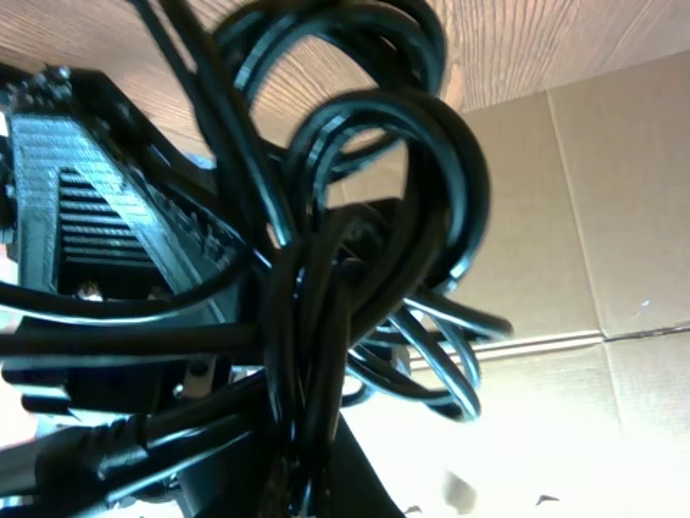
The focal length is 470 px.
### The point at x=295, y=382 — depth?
81 mm.

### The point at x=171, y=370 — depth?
148 mm.

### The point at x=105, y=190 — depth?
111 mm.

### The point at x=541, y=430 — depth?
836 mm.

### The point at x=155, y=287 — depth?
139 mm.

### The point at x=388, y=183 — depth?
891 mm.

